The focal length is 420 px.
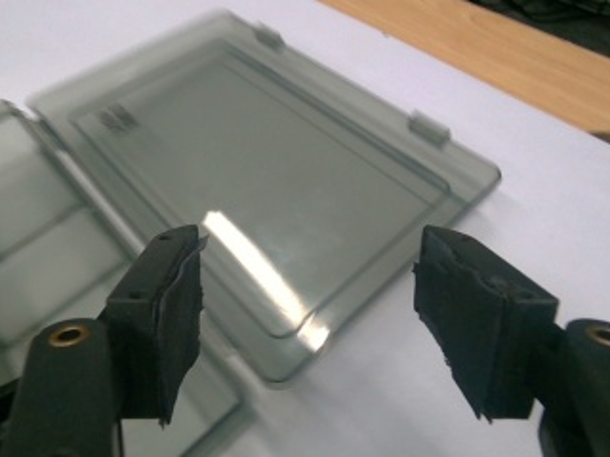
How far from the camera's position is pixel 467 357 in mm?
81

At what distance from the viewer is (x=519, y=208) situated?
0.205 m

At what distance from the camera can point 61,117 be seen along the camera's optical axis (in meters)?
0.252

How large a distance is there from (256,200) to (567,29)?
176.2cm

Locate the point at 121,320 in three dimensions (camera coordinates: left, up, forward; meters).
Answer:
(0.030, -0.015, 0.066)

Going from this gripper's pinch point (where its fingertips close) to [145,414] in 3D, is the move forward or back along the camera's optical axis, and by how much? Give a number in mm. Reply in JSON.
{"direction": "back", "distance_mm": 44}

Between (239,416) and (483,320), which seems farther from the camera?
(239,416)

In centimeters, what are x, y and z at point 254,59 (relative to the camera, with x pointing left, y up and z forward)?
(3.4, 11.3, 27.6)

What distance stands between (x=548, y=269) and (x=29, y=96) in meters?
0.319

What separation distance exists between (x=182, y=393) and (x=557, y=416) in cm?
13.2

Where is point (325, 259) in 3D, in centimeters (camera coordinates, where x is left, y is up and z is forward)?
(-0.9, -1.4, 19.2)

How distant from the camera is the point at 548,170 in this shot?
217 mm

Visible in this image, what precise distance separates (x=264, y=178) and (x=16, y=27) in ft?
0.864

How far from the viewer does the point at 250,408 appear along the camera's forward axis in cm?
15.7

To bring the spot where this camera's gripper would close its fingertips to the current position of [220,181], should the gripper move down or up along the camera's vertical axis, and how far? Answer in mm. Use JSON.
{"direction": "up", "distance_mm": 31}

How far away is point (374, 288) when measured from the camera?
0.184 meters

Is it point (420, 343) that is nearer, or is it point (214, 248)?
point (420, 343)

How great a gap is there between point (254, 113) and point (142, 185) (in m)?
0.079

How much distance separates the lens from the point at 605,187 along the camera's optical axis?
0.689 ft

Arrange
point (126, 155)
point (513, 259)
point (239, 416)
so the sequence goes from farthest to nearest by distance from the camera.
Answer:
1. point (126, 155)
2. point (513, 259)
3. point (239, 416)

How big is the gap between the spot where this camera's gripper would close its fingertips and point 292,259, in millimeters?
80

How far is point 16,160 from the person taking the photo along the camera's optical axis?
171 mm

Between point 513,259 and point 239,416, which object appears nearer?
point 239,416

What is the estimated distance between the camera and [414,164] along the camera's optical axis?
0.221m

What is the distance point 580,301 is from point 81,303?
0.214 metres

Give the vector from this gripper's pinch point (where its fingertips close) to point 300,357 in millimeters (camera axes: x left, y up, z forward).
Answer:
(2, -45, 54)

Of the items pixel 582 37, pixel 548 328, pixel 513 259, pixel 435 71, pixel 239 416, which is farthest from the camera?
pixel 582 37
